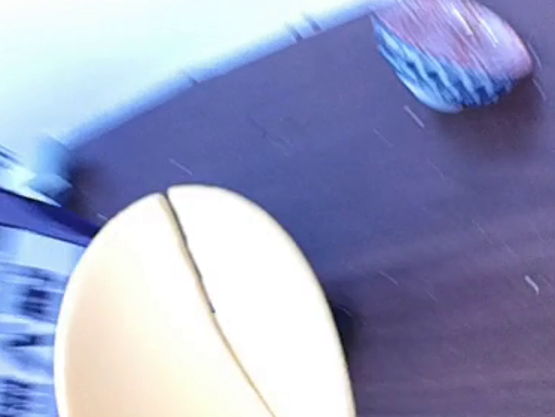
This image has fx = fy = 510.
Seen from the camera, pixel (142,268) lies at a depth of 5.4 in.
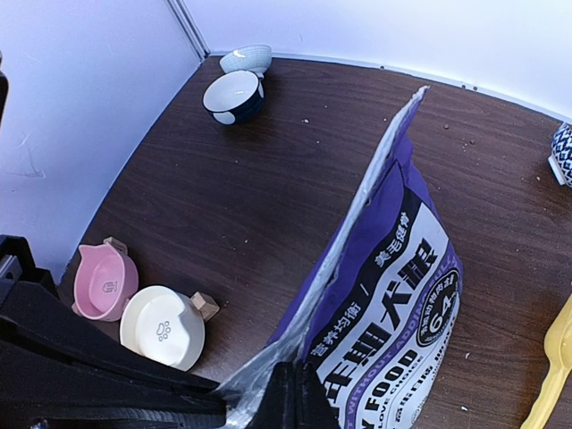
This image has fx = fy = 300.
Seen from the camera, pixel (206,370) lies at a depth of 14.7 in.
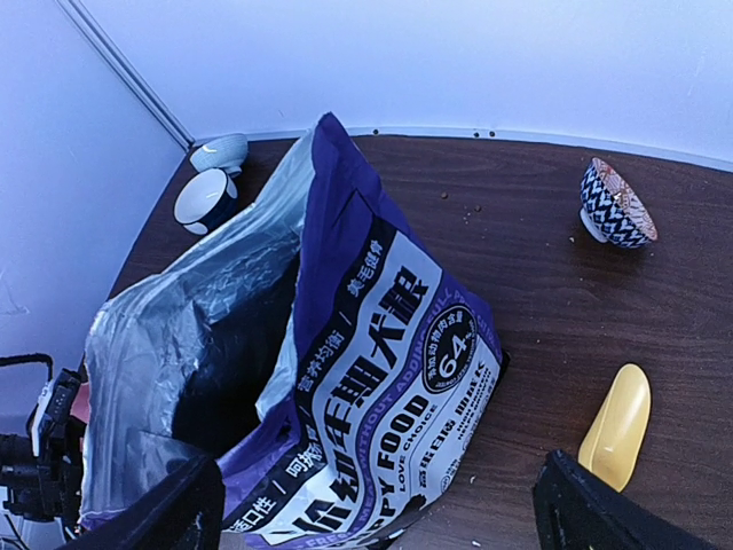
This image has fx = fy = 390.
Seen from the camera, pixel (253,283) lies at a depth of 8.3 in.
